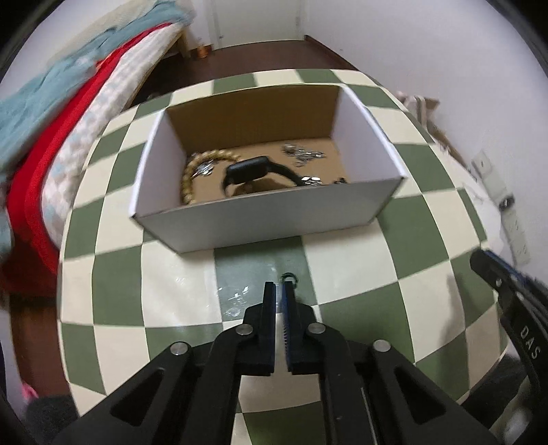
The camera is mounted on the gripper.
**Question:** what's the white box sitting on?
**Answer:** The white box is on a round table with a green and cream checked cover.

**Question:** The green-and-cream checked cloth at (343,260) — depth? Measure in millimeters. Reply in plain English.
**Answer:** The green-and-cream checked cloth at (343,260) sits about 159 mm away.

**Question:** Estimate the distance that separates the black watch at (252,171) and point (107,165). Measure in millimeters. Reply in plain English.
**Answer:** 229 mm or so.

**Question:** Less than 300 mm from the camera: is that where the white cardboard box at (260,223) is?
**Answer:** yes

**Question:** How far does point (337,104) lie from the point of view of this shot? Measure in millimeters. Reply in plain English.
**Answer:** Looks like 170 mm.

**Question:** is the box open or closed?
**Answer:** open at the top

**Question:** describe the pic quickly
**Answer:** A black gripper is reaching toward a small ring-like item on a round checked table, with an open white box of jewellery-like items behind it and a bed off to the left.

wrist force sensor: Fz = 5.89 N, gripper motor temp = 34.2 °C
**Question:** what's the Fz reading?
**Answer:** 5.89 N

